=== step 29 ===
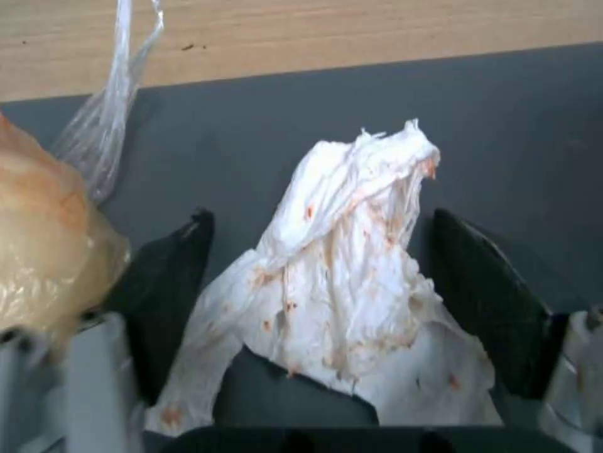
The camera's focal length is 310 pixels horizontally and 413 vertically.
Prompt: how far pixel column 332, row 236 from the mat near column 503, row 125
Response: Approx. 11.0 cm

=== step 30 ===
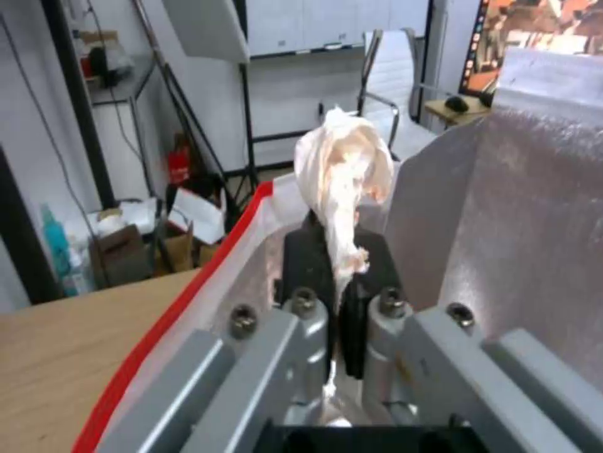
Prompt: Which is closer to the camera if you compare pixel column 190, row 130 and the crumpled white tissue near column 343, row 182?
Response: The crumpled white tissue near column 343, row 182

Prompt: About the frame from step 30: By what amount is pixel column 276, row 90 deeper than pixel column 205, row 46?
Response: Approx. 120.5 cm

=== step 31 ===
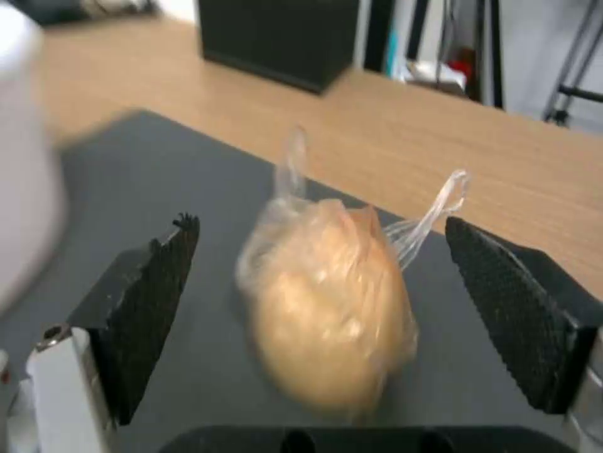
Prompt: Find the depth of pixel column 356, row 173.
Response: Approx. 26.3 cm

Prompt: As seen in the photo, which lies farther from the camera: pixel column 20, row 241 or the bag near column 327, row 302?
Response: Pixel column 20, row 241

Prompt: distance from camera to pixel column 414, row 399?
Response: Approx. 14.7 cm

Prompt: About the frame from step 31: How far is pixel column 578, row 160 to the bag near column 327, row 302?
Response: Approx. 33.5 cm

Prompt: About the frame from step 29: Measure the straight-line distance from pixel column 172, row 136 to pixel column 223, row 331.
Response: Approx. 8.4 cm

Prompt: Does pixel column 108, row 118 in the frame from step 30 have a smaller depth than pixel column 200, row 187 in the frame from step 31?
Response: No

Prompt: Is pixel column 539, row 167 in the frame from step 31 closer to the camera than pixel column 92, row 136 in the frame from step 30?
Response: Yes

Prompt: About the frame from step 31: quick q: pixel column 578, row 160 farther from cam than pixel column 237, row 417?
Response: Yes

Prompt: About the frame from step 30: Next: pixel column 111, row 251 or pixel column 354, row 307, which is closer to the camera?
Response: Pixel column 354, row 307

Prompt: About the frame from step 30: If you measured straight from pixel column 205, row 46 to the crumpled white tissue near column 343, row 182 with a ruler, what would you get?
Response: Approx. 166.8 cm

